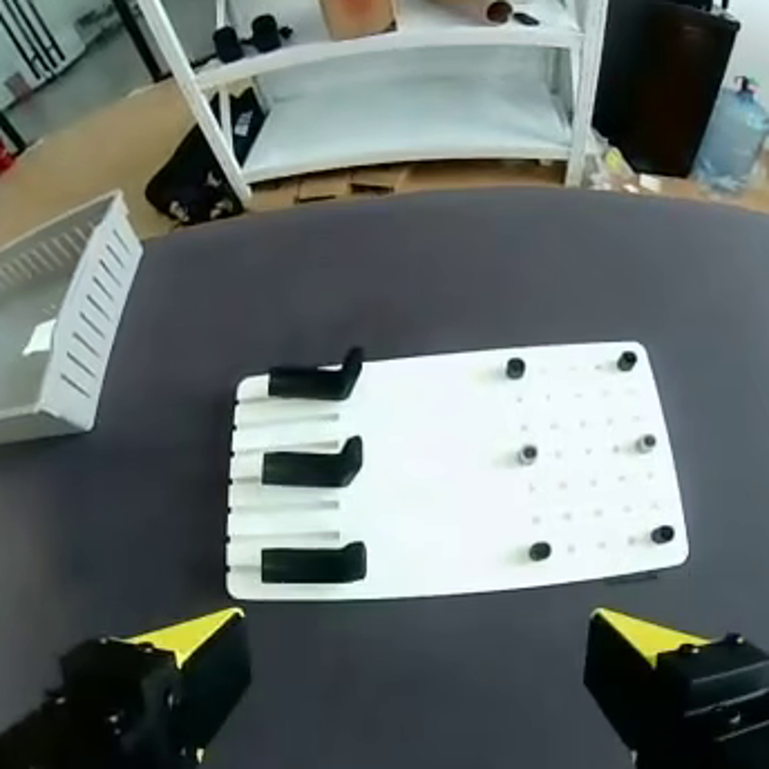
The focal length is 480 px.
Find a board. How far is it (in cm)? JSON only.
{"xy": [461, 443], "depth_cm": 30.0}
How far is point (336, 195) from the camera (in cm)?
135.8
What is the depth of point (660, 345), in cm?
31.9
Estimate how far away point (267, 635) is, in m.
0.274
